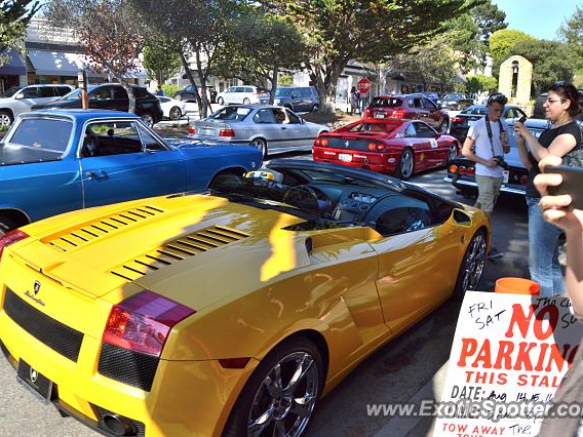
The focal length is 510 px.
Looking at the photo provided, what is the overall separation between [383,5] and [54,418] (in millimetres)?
22700

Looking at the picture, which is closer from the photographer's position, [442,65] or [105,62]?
[105,62]

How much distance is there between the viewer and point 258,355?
2.23 metres

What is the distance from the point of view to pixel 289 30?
22.1m

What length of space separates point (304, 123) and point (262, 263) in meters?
12.2

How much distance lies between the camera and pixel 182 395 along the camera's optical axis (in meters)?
2.03

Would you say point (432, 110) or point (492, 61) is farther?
point (492, 61)

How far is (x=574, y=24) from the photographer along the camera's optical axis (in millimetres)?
59227

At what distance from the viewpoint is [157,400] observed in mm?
2010

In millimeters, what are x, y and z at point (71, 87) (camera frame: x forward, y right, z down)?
(19629, -8602, -5112)

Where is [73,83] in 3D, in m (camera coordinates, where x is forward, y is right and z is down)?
(32.24, -14.00, -8.66)

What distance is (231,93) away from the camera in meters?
35.2

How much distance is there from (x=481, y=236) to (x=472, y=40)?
255ft

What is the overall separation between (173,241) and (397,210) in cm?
177

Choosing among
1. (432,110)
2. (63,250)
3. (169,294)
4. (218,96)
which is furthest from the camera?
(218,96)

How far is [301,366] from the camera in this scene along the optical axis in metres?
2.54

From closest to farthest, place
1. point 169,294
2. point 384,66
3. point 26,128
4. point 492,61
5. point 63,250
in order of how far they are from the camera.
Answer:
point 169,294 < point 63,250 < point 26,128 < point 384,66 < point 492,61

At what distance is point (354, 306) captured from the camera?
2837 millimetres

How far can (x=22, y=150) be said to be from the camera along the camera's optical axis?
5.51m

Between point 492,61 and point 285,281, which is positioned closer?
point 285,281

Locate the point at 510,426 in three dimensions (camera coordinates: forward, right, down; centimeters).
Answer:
(250, 107, 102)

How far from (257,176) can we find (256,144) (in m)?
8.90

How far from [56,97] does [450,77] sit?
153 ft
